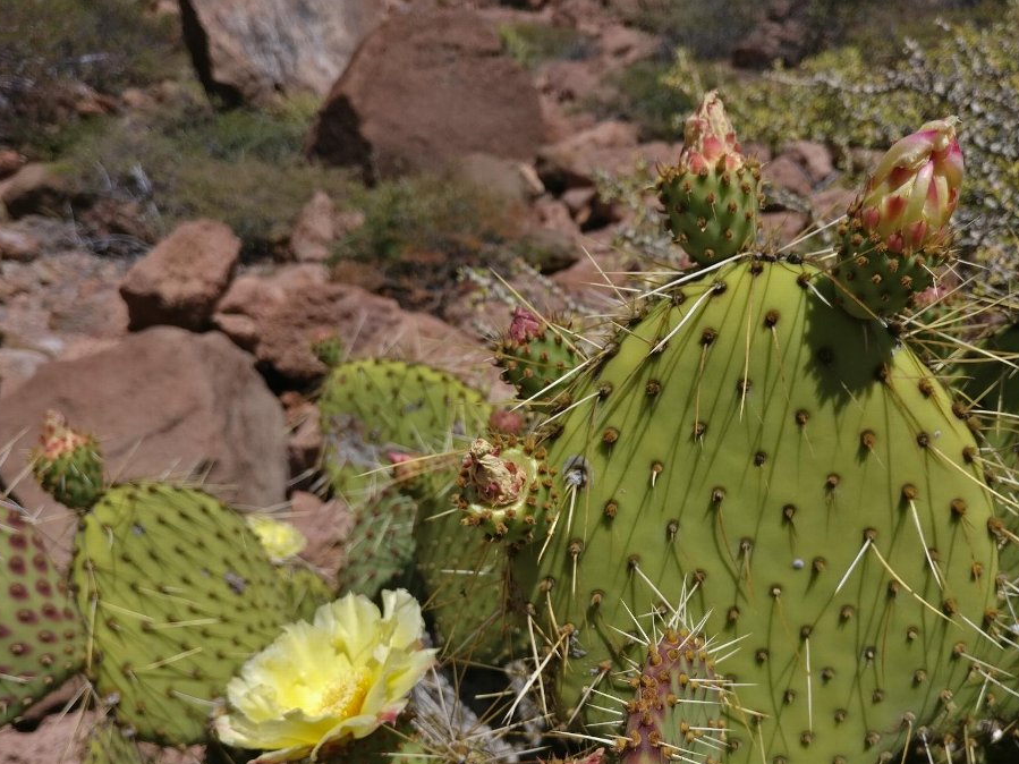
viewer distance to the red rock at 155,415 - 54.5 inches.
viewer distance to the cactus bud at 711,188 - 16.6 inches.
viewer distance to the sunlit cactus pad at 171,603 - 25.0 inches.
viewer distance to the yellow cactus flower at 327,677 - 18.4 inches.
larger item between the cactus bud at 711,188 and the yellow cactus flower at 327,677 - The yellow cactus flower.
